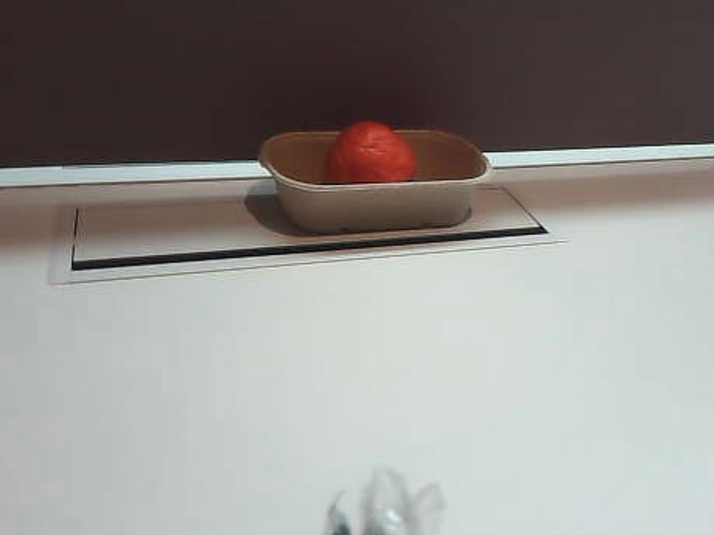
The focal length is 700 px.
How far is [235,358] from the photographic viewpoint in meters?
0.435

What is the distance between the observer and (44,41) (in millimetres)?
542

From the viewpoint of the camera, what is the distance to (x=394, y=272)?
1.733 feet

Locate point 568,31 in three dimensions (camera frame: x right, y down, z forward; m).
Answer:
(0.193, -0.216, 0.633)

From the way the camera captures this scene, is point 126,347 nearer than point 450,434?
No

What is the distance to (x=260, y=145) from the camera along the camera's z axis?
629 millimetres

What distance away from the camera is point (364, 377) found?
426mm

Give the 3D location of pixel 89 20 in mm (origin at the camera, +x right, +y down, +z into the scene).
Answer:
(-194, -180, 540)

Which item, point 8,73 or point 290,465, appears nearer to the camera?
point 290,465

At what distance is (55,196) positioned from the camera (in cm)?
59.7

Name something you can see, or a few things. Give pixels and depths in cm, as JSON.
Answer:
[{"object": "paper lunchbox", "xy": [375, 201], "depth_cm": 55.4}, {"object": "orange", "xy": [371, 153], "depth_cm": 55.2}]

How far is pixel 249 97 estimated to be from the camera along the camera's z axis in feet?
1.973

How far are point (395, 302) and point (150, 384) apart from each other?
6.73 inches

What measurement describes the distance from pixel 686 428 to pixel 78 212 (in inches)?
18.42

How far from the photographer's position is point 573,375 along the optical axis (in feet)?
1.433

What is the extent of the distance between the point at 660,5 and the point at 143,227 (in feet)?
1.640

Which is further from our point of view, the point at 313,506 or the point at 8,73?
the point at 8,73

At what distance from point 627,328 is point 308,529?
0.899 feet
